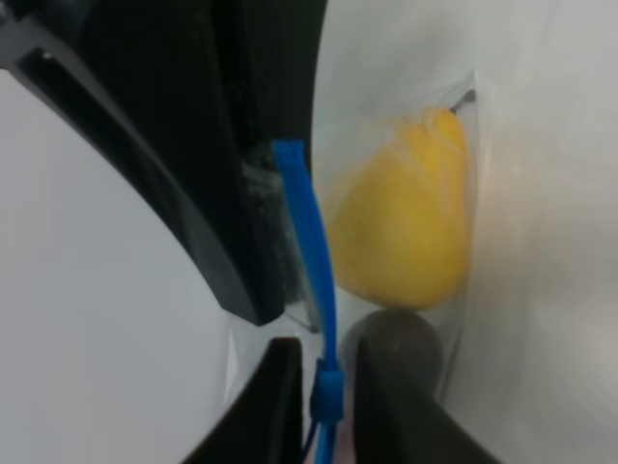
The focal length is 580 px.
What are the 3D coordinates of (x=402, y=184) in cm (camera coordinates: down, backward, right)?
(-1.8, -20.7, 3.1)

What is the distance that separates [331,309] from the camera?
0.383 ft

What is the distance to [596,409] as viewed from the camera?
8.43 inches

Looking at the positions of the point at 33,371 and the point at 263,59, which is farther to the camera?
the point at 33,371

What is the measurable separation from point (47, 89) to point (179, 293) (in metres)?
0.354

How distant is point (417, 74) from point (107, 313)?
277mm

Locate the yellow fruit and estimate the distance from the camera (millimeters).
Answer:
[405,233], 210 millimeters

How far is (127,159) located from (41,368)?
1.109 ft

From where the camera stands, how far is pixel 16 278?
39.4cm

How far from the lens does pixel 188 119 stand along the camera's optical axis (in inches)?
3.80

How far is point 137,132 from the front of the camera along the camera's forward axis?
0.093 meters

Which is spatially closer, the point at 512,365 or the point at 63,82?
the point at 63,82

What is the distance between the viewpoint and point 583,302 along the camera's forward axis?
219 millimetres

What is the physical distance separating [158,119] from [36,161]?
34.5 cm

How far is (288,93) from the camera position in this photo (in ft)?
0.353

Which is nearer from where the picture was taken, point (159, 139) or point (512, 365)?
point (159, 139)

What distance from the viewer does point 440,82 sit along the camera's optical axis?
277mm

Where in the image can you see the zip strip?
(311, 243)

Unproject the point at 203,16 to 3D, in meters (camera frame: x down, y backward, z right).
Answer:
(-0.034, -0.092, -0.017)

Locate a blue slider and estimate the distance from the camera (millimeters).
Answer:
[326,393], 119 millimeters

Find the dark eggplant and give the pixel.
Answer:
(401, 340)
